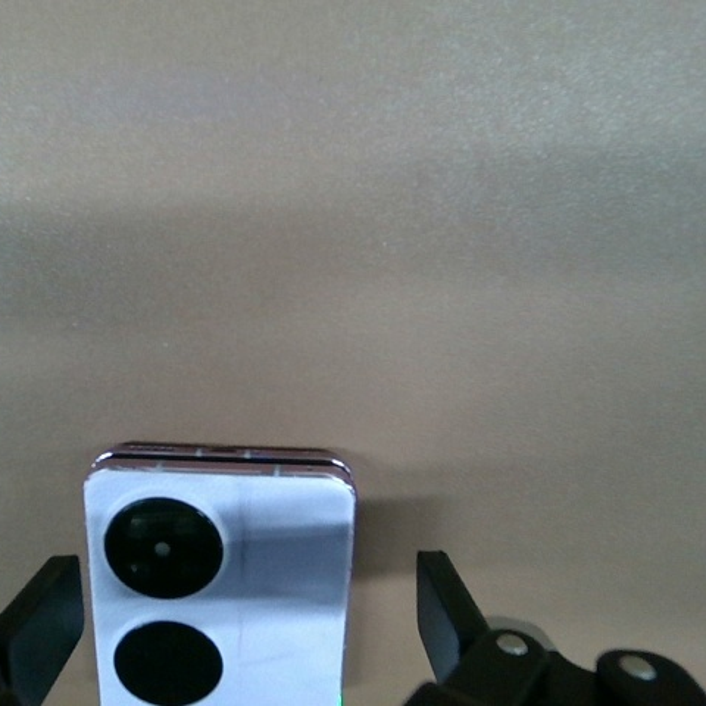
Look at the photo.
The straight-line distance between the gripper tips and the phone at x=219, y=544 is 0.6 in.
